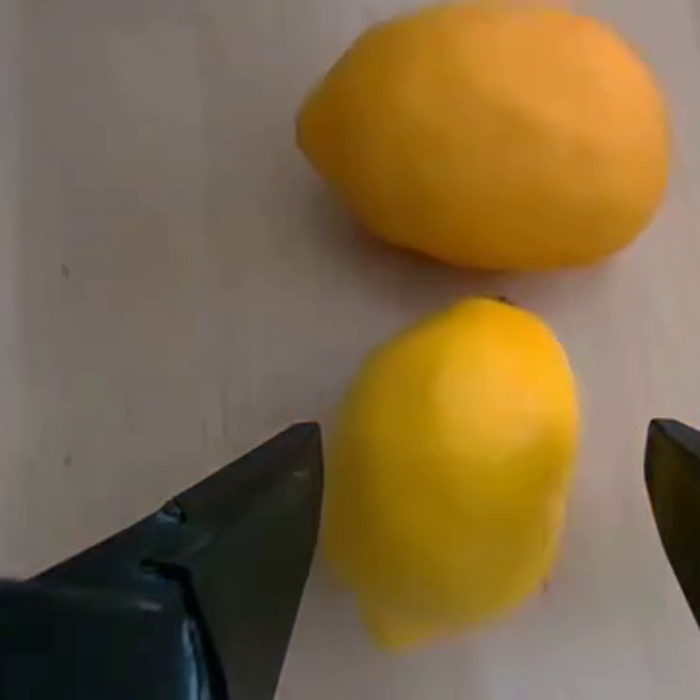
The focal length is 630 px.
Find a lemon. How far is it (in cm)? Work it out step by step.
Pixel: (452, 469)
Endpoints: (453, 304), (453, 632)
Size in the image = 632 − 304 = 328 px
Actual size ≈ 6.2 cm
Distance from the camera = focal length × actual size / size in the image = 630 × 6.2 / 328 = 11.9 cm
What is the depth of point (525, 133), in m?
0.12
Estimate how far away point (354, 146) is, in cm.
12.7
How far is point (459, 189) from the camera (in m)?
0.12
